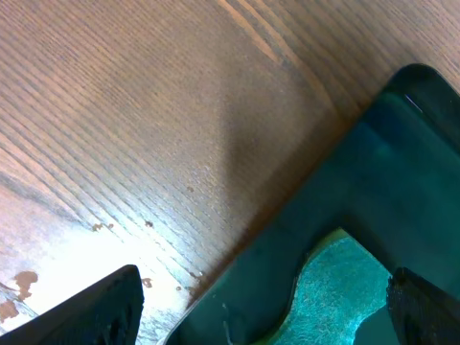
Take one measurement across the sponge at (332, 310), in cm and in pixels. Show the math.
Physical size ≈ 5.4 cm
Edge pixels: (295, 285), (358, 327)
Size in pixels = √((358 - 295)² + (327 - 285)²) = 76 px
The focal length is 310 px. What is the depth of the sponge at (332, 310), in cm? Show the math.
Depth = focal length · physical size / size in pixels = 310 · 5.4 / 76 = 22.0 cm
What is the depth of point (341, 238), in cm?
21.7
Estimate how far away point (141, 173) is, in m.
0.23
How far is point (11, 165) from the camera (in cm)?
21.1
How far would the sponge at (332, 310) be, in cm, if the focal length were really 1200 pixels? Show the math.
Depth = focal length · physical size / size in pixels = 1200 · 5.4 / 76 = 85.3 cm
